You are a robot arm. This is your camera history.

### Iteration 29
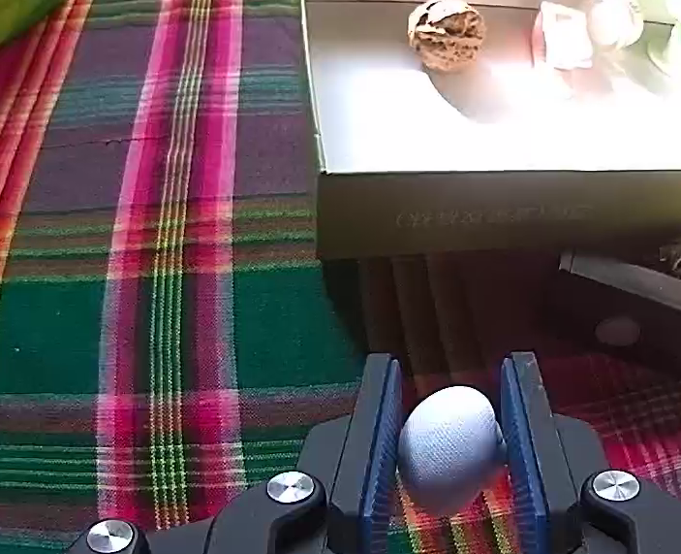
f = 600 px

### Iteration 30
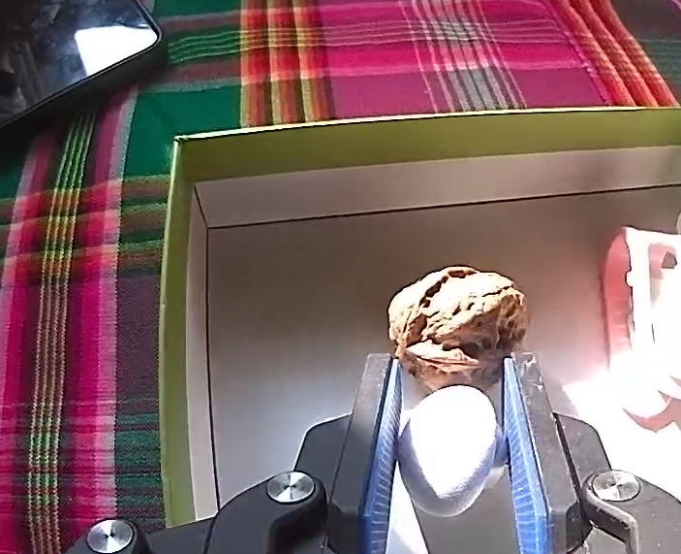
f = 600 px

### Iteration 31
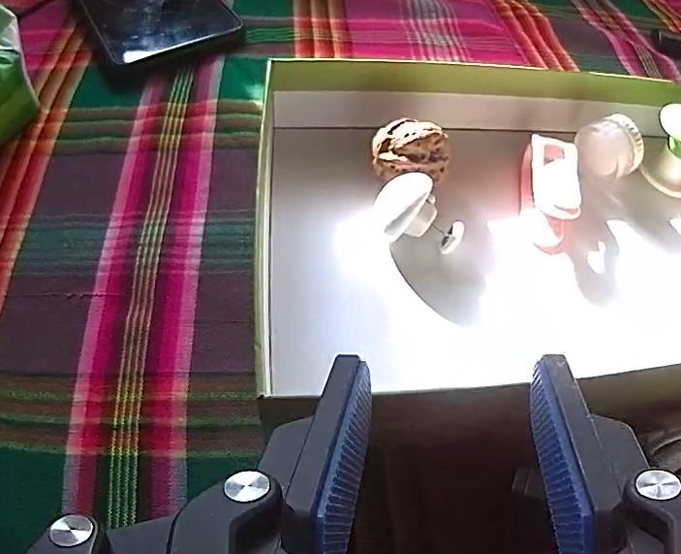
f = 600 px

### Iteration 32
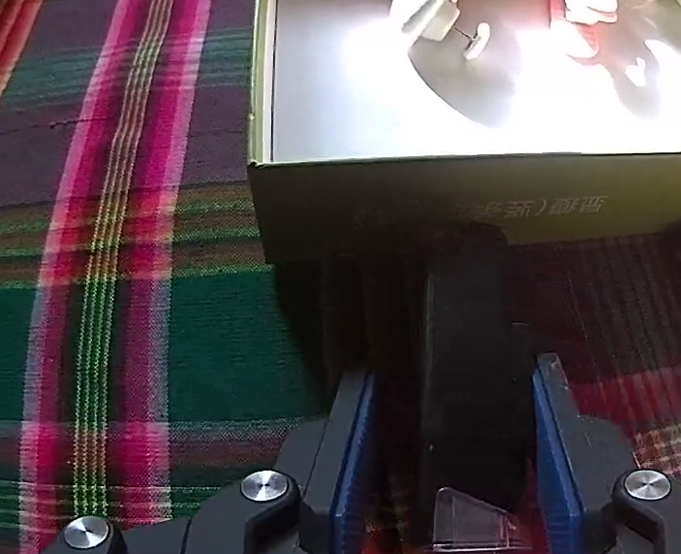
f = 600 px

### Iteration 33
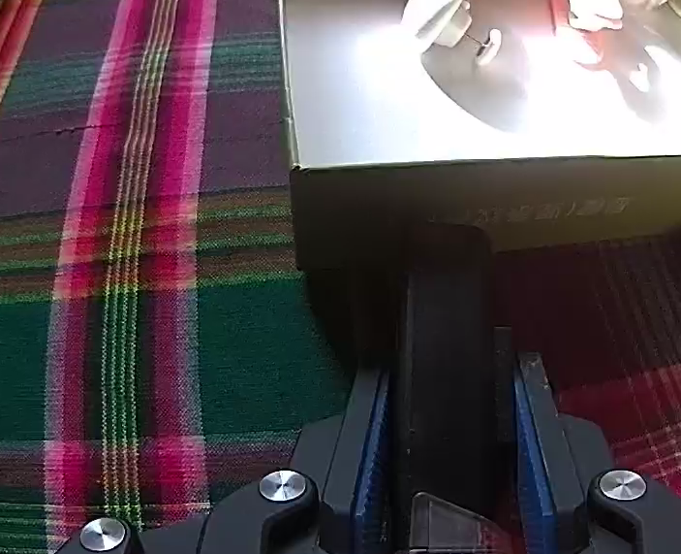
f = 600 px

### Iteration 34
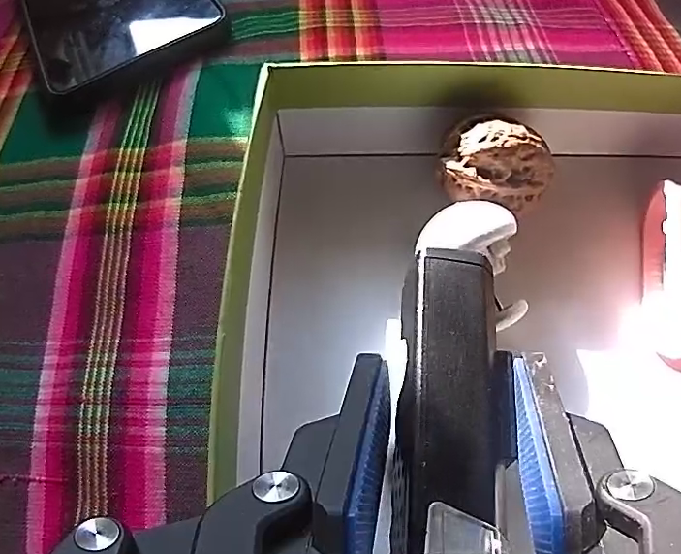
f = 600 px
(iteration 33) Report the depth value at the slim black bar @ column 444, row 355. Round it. approx. 11 cm
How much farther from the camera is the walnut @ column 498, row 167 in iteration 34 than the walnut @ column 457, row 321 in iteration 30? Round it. 2 cm
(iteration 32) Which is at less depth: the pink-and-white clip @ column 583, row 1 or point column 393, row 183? point column 393, row 183
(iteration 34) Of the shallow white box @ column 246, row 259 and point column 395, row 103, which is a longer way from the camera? point column 395, row 103
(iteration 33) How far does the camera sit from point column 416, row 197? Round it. approx. 12 cm
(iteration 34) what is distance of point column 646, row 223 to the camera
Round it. approx. 15 cm
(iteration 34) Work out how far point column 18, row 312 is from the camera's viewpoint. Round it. approx. 16 cm
